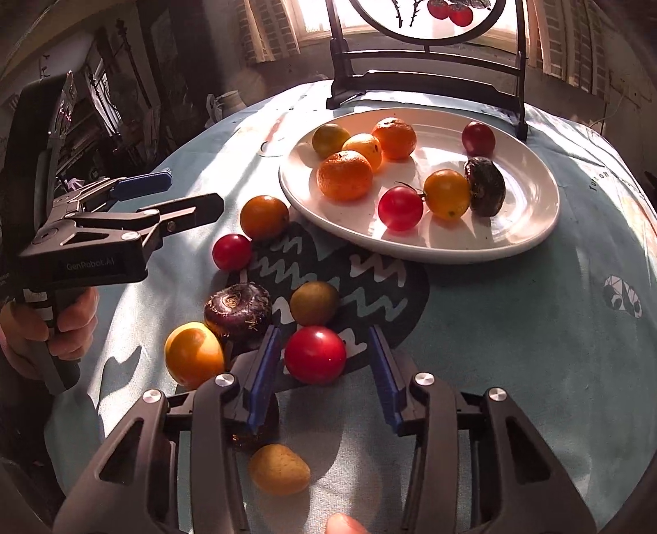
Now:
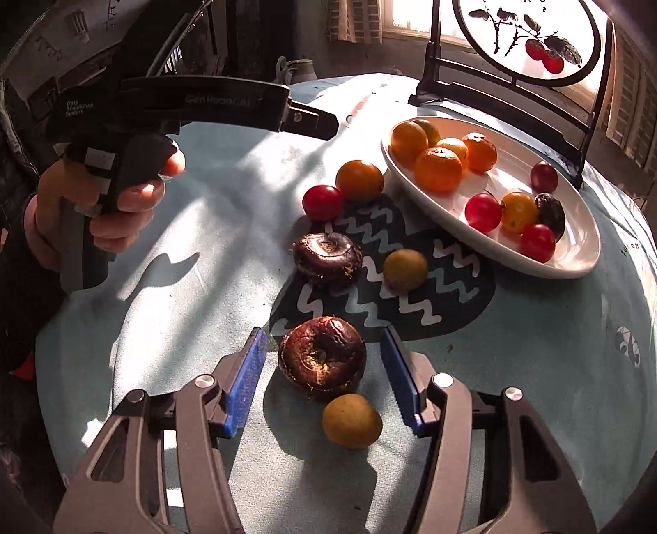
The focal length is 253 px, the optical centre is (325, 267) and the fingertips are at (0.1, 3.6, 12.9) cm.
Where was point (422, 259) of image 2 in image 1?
[324, 290]
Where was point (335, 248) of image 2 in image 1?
[239, 301]
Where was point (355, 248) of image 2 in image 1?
[260, 295]
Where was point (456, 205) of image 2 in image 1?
[372, 208]
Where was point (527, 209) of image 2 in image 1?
[455, 186]
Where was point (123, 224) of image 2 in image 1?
[74, 339]
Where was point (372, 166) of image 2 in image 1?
[271, 198]
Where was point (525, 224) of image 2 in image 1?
[455, 204]
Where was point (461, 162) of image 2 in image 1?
[368, 159]
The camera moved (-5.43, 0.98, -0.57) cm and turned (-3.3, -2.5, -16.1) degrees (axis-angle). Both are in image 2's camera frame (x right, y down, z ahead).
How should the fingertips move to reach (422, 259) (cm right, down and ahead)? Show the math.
In image 1: (324, 290)
Lens distortion: small
Corrected for the turn = (324, 290) rotated by (3.3, 2.5, 16.1) degrees = (331, 276)
Disparity in x = 331 - 422 = -91 px
Pixels from centre = 331 - 325 = 6 px
Depth = (focal length * move right - pixels from centre * move ahead) / disparity = (253 * (-5.43) - 6 * (-0.57)) / (-91) = (-1373.79 - (-3.42)) / (-91) = -1370.37 / (-91) = 15.1 cm
Right of the camera ≈ 6.1 cm
Down from the camera ≈ -0.5 cm
Offset = (right, down, depth) - fingertips = (6.1, -0.5, 15.1) - (0.1, 3.6, 12.9) = (6.0, -4.1, 2.2) cm
If I closed now, would that point be between the fingertips? no
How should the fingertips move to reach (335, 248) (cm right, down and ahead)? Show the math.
In image 1: (239, 301)
Lens distortion: small
Corrected for the turn = (239, 301) rotated by (3.3, 2.5, 16.1) degrees = (247, 263)
Disparity in x = 247 - 335 = -88 px
Pixels from centre = 247 - 325 = -78 px
Depth = (focal length * move right - pixels from centre * move ahead) / disparity = (253 * (-5.43) - (-78) * (-0.57)) / (-88) = (-1373.79 - 44.46) / (-88) = -1418.25 / (-88) = 16.1 cm
Right of the camera = (x - centre x) * depth / focal length = (335 - 325) * 16.1 / 253 = 0.6 cm
Down from the camera = (y - centre y) * depth / focal length = (248 - 267) * 16.1 / 253 = -1.2 cm
Offset = (right, down, depth) - fingertips = (0.6, -1.2, 16.1) - (0.1, 3.6, 12.9) = (0.5, -4.8, 3.2) cm
If I closed now, would that point be between the fingertips? no
